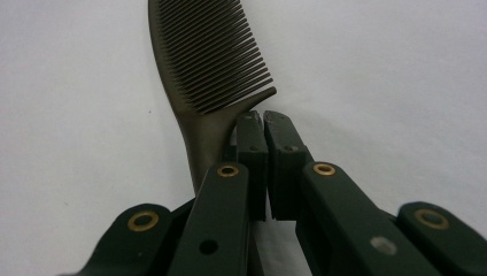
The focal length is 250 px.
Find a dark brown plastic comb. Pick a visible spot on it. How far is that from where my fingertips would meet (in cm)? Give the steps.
Where the fingertips would meet: pixel (262, 152), depth ≈ 11.2 cm
Dark brown plastic comb: pixel (215, 76), depth ≈ 10.7 cm
Forward = object depth - fingertip depth = 10.7 - 11.2 = -0.5 cm
Right of the fingertips ≈ -2.1 cm
Down from the fingertips ≈ -3.3 cm
Distance = √(forward² + right² + down²) = √((-0.5)² + (-2.1)² + (-3.3)²) = 3.9 cm
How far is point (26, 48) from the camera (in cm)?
15.1
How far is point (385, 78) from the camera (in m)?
0.109
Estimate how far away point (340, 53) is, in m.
0.115
